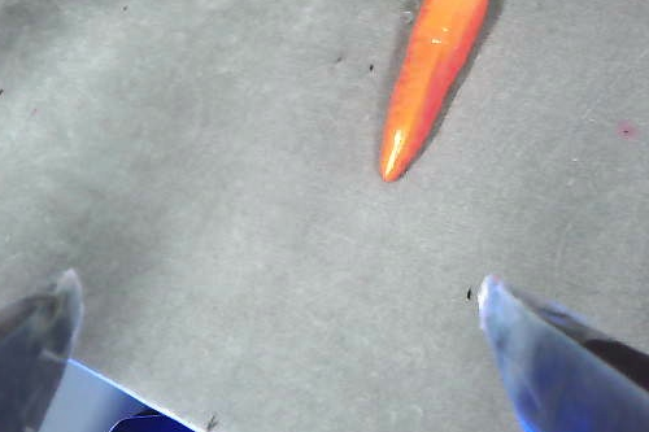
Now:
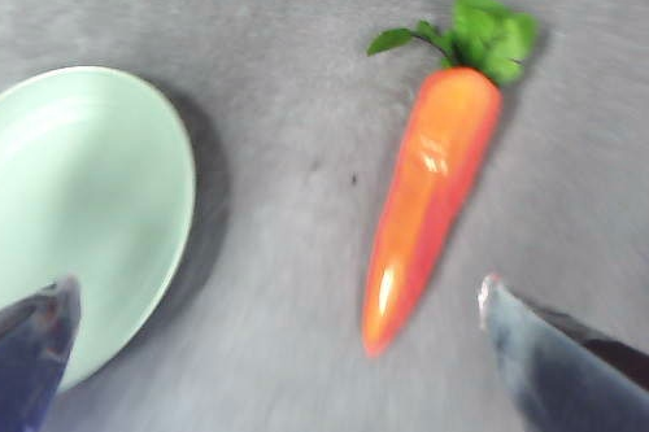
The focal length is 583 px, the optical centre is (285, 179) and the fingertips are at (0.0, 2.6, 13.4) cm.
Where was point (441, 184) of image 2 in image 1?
[443, 56]
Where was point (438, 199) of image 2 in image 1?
[440, 66]
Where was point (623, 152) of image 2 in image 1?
[579, 39]
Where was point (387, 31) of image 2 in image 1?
out of view
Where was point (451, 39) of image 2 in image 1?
out of view
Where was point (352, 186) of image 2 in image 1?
[370, 72]
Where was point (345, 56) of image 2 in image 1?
out of view
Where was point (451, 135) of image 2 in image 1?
[451, 20]
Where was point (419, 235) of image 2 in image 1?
[426, 93]
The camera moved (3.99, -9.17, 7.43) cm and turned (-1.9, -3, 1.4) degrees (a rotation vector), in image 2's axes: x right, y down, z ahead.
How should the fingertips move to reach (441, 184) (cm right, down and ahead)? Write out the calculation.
In image 1: (443, 56)
Lens distortion: small
With the camera's turn undone = (443, 56) rotated by (1.9, 3, -1.4) degrees = (474, 29)
Shift in y = 29 − 184 = -155 px
Pixels from centre = 29 − 179 = -150 px
Depth = (focal length × move down − pixels from centre × move ahead) / shift = (583 × (-9.17) − (-150) × 7.43) / (-155) = (-5346.11 − (-1114.5)) / (-155) = -4231.61 / (-155) = 27.3 cm
Right of the camera = (x − centre x) × depth / focal length = (441 − 285) × 27.3 / 583 = 7.3 cm
Down from the camera = (y − centre y) × depth / focal length = (184 − 179) × 27.3 / 583 = 0.2 cm
From the fingertips = (right, down, depth) − fingertips = (7.3, 0.2, 27.3) − (0.0, 2.6, 13.4) = (7.3, -2.4, 13.9) cm
Would closing now pinch that exact spot? no
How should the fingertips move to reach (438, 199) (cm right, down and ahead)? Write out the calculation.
In image 1: (440, 66)
Lens distortion: small
With the camera's turn undone = (440, 66) rotated by (1.9, 3, -1.4) degrees = (471, 40)
Shift in y = 40 − 199 = -159 px
Pixels from centre = 40 − 179 = -139 px
Depth = (focal length × move down − pixels from centre × move ahead) / shift = (583 × (-9.17) − (-139) × 7.43) / (-159) = (-5346.11 − (-1032.77)) / (-159) = -4313.34 / (-159) = 27.1 cm
Right of the camera = (x − centre x) × depth / focal length = (438 − 285) × 27.1 / 583 = 7.1 cm
Down from the camera = (y − centre y) × depth / focal length = (199 − 179) × 27.1 / 583 = 0.9 cm
From the fingertips = (right, down, depth) − fingertips = (7.1, 0.9, 27.1) − (0.0, 2.6, 13.4) = (7.1, -1.7, 13.7) cm
Would closing now pinch that exact spot? no
